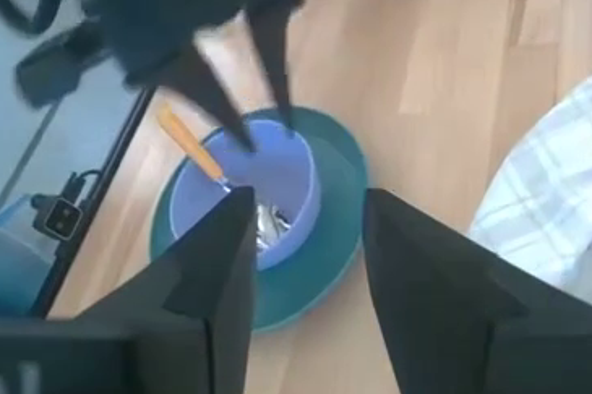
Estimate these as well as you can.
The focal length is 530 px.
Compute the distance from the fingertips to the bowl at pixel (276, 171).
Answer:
420 millimeters
